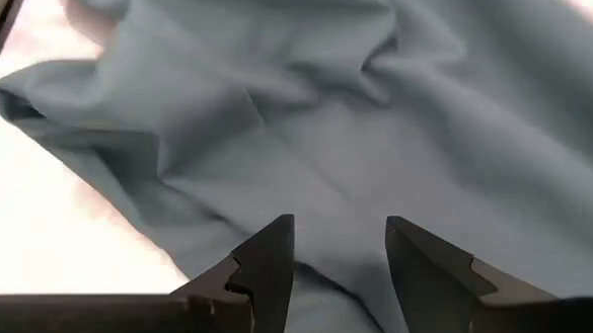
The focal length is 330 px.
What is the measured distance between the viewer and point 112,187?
0.563ft

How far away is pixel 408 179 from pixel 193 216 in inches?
4.37

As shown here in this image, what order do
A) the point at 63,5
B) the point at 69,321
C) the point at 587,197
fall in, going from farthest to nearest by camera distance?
the point at 63,5 > the point at 587,197 > the point at 69,321

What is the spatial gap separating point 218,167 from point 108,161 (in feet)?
0.197

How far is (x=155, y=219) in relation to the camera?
16.7 cm

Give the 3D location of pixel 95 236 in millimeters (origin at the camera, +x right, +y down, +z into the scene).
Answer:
(-102, 36, 168)

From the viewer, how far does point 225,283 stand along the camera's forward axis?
2.42 inches

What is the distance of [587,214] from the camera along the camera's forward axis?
14.6 cm

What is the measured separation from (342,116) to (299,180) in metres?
0.043

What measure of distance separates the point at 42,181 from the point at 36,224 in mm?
26

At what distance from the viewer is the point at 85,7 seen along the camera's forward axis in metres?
0.234

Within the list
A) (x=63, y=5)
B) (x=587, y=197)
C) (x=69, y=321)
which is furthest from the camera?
(x=63, y=5)

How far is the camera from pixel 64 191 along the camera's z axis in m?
0.182

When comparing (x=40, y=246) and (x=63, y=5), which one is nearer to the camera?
(x=40, y=246)

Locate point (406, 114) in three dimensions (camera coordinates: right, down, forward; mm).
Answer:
(60, -28, 177)

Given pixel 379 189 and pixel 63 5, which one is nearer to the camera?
pixel 379 189

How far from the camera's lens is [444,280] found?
0.066 meters

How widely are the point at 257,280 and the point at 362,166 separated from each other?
117 mm

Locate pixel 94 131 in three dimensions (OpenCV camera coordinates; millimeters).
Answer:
(-105, -18, 174)

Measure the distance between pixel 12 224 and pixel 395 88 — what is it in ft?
0.706

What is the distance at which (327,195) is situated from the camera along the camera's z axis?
6.48 inches

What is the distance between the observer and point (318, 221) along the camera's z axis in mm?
157
